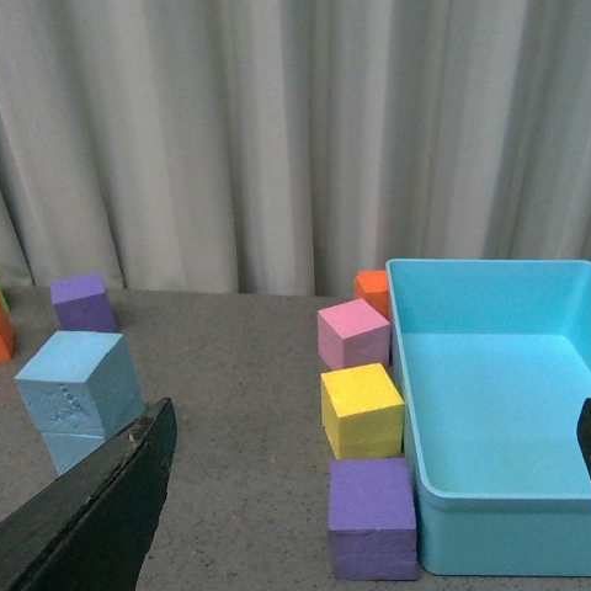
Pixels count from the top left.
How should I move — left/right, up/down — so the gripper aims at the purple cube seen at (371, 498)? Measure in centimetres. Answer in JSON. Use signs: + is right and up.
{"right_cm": 2.2, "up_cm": -21.4}
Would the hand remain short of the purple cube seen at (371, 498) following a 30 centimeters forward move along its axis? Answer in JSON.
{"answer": false}
